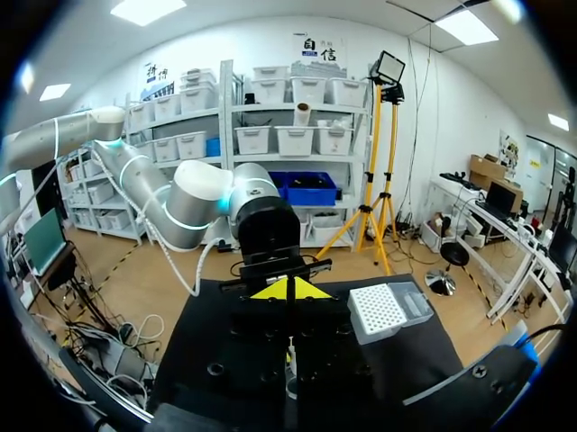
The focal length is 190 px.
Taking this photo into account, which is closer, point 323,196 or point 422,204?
point 323,196

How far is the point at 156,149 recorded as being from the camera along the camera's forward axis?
4.655 feet

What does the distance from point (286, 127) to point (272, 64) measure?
3.236ft

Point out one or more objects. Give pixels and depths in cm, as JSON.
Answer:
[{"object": "white tip box", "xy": [389, 309], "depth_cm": 34.2}]

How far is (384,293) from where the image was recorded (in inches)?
15.13

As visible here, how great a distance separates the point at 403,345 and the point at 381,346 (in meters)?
0.057

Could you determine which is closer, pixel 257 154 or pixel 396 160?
pixel 257 154

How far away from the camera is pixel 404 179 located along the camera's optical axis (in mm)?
2050

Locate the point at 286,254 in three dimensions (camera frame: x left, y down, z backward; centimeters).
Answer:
(0.7, 5.0, -21.4)

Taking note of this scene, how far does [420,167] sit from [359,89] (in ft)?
4.644

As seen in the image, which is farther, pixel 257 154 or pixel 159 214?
pixel 257 154

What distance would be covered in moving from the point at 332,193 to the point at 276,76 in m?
1.090

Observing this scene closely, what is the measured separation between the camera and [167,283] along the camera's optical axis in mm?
1365

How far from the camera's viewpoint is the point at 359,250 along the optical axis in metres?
1.893

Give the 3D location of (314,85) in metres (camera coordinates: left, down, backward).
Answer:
(-0.173, -0.987, -1.262)

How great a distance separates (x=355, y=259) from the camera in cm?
178.4

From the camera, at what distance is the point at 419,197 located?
216.0 cm

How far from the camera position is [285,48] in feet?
4.821
